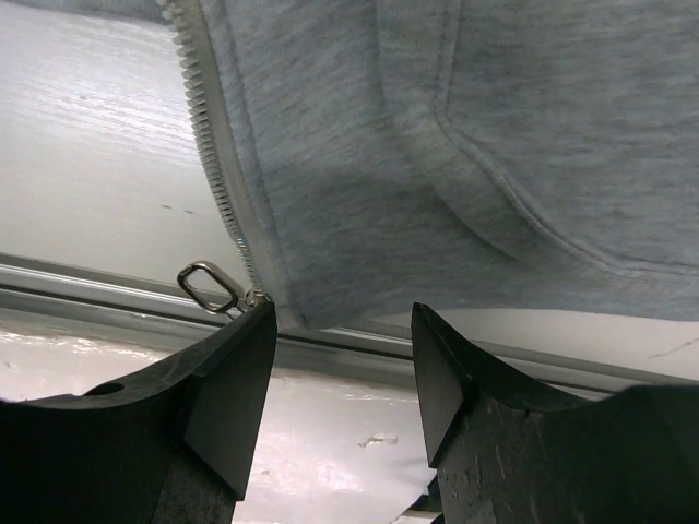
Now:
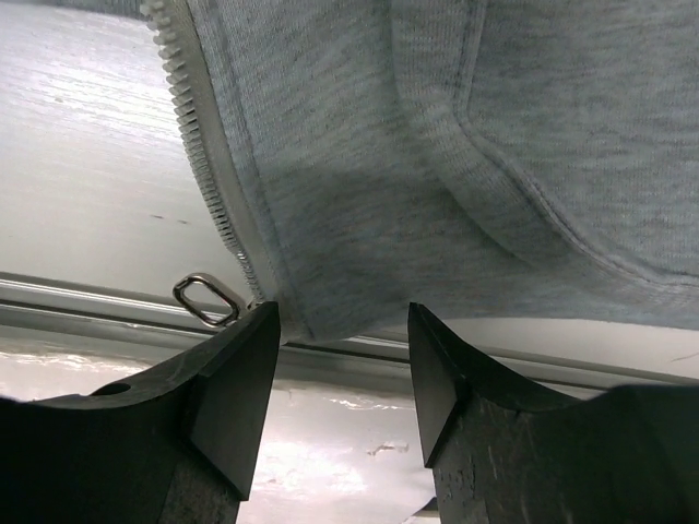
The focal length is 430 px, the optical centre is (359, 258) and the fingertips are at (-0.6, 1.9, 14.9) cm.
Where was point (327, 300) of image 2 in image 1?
[320, 289]
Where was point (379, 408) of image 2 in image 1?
[369, 399]
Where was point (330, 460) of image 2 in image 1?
[322, 451]
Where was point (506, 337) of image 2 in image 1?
[485, 328]
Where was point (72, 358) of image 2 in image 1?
[80, 342]
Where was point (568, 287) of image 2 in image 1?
[541, 275]
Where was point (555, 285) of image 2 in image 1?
[530, 274]
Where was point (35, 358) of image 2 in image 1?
[46, 340]
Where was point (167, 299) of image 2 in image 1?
[171, 285]
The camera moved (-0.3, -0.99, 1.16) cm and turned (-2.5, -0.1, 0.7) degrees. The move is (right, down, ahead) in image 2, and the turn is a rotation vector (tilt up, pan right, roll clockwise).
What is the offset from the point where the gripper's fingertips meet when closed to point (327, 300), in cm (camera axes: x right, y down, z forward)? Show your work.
Same point in image 1: (320, 289)
Lens distortion: small
Corrected for the turn = (320, 289) rotated by (2.5, 0.1, -0.7) degrees = (321, 271)
Disparity in y = 271 - 300 = -29 px
Pixels from centre = 271 - 258 = 13 px
Depth = (focal length * move down - pixels from centre * move ahead) / disparity = (430 * (-0.99) - 13 * 1.16) / (-29) = (-425.7 - 15.08) / (-29) = -440.78 / (-29) = 15.2 cm
Right of the camera = (x - centre x) * depth / focal length = (327 - 359) * 15.2 / 430 = -1.1 cm
Down from the camera = (y - centre y) * depth / focal length = (300 - 258) * 15.2 / 430 = 1.5 cm
From the fingertips = (right, down, depth) - fingertips = (-1.1, 1.5, 15.2) - (-0.6, 1.9, 14.9) = (-0.5, -0.4, 0.3) cm
Is that point where the fingertips would close? maybe
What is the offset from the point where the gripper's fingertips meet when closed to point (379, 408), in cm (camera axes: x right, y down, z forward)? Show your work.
Same point in image 1: (369, 399)
Lens distortion: small
Corrected for the turn = (369, 399) rotated by (2.5, 0.1, -0.7) degrees = (371, 378)
Disparity in y = 378 - 408 = -30 px
Pixels from centre = 378 - 258 = 120 px
Depth = (focal length * move down - pixels from centre * move ahead) / disparity = (430 * (-0.99) - 120 * 1.16) / (-30) = (-425.7 - 139.2) / (-30) = -564.9 / (-30) = 18.8 cm
Right of the camera = (x - centre x) * depth / focal length = (379 - 359) * 18.8 / 430 = 0.9 cm
Down from the camera = (y - centre y) * depth / focal length = (408 - 258) * 18.8 / 430 = 6.6 cm
From the fingertips = (right, down, depth) - fingertips = (0.9, 6.6, 18.8) - (-0.6, 1.9, 14.9) = (1.5, 4.7, 3.9) cm
Is that point where the fingertips would close? no
